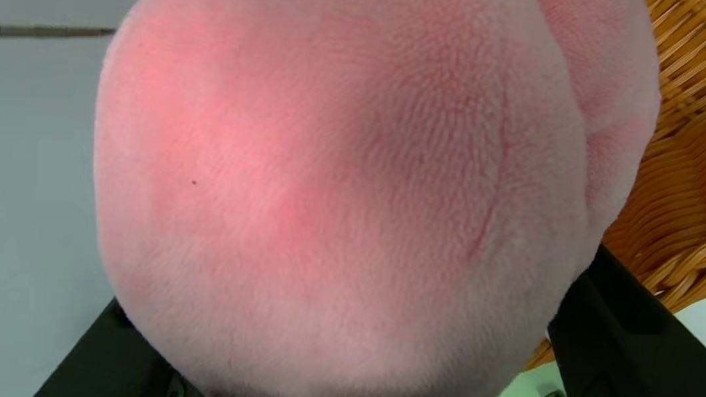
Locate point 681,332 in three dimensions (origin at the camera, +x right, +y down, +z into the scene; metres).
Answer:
(0.054, 0.022, 0.073)

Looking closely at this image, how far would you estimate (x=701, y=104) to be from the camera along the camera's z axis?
177 millimetres

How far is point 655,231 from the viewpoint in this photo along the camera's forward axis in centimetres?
15.5

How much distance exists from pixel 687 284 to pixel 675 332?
0.077 metres

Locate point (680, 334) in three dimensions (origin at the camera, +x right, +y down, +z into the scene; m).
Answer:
(0.054, 0.022, 0.072)

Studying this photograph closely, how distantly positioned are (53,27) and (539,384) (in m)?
0.300

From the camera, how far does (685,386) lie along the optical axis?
2.53 inches

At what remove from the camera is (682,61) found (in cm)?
17.9

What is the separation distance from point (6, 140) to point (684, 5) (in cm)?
40.3

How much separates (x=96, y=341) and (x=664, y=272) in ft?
0.501

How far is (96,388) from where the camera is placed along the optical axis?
0.197ft

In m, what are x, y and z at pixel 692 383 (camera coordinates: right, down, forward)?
(0.050, 0.027, 0.065)

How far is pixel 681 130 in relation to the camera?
0.584 feet

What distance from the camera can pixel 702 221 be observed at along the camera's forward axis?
0.469 ft

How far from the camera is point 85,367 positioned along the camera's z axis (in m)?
0.063

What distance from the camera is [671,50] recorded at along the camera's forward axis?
0.181m
